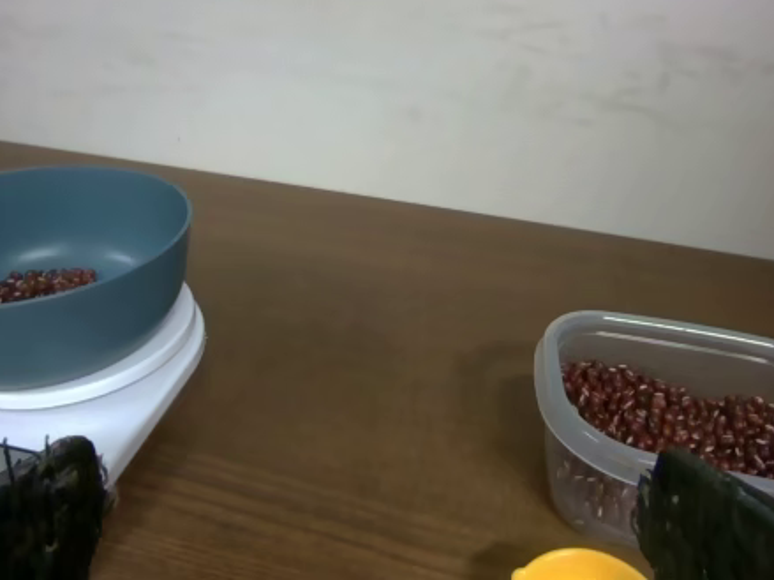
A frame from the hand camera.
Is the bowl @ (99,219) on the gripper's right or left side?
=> left
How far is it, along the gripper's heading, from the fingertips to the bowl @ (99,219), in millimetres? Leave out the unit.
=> 292
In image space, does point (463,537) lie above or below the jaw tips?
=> below
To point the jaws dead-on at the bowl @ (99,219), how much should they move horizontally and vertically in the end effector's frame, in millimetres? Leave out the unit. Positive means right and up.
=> (-193, -64)
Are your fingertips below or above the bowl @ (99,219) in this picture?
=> below
